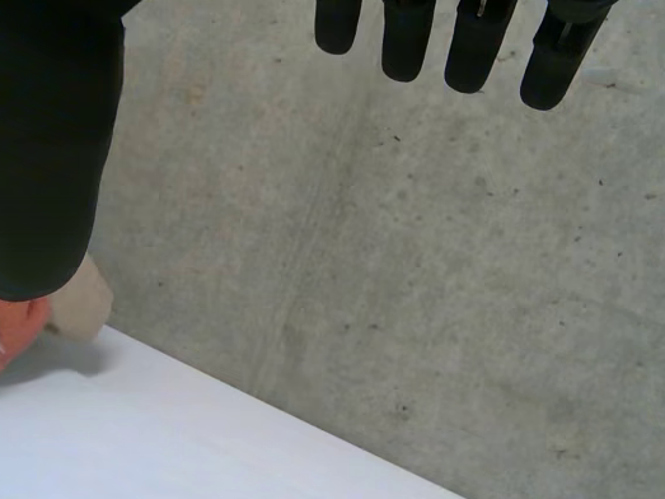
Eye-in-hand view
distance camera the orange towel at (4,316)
About 49.5 centimetres.
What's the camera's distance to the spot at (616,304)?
About 62.9 centimetres.
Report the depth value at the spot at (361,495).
About 58.2 centimetres.
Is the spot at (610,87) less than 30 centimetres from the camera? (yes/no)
No.
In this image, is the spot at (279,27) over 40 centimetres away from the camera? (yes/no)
Yes.
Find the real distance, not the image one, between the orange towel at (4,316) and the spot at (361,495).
About 43.4 centimetres.
